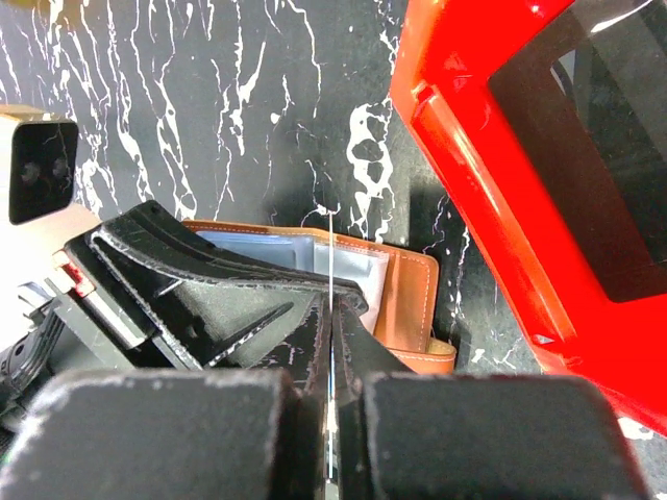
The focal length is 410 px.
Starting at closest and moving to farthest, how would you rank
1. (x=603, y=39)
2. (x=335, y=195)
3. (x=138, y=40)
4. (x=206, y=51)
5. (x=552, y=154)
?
(x=603, y=39) → (x=552, y=154) → (x=335, y=195) → (x=206, y=51) → (x=138, y=40)

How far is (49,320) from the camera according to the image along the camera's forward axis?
0.185m

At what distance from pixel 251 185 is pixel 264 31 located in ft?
0.280

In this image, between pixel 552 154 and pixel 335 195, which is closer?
pixel 552 154

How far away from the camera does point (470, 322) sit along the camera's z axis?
19.1 centimetres

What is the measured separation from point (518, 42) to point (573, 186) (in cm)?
5.4

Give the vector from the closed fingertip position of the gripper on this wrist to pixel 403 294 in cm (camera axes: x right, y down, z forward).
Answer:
(3.4, 0.0, 5.0)

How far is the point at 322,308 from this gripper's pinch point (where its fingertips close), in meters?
0.022

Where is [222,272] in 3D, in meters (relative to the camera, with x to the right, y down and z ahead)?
(-0.053, 0.008, 0.186)

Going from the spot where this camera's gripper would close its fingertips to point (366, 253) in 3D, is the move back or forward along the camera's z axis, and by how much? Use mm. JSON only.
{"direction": "forward", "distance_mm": 52}

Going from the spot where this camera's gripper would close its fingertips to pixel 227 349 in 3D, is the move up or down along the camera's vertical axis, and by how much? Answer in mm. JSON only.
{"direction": "down", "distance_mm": 25}

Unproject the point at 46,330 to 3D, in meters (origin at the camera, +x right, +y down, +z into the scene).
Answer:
(-0.136, 0.036, 0.189)

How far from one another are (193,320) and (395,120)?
131 mm

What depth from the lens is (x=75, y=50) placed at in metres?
0.328

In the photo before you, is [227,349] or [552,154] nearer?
[552,154]

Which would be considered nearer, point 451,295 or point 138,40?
point 451,295

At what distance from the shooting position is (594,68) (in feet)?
0.416

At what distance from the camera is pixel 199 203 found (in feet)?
0.939

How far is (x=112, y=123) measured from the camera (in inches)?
12.77

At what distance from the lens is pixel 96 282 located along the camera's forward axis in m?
0.162

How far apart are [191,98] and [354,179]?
13.3 cm

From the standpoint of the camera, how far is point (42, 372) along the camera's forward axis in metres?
0.182

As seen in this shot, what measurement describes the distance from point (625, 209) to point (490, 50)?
7.0cm

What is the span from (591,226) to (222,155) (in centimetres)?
20.7

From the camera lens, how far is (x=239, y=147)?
0.816 ft

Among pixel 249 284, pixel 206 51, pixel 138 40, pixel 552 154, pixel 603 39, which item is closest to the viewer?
pixel 603 39

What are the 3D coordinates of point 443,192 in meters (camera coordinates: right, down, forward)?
(0.047, -0.028, 0.182)
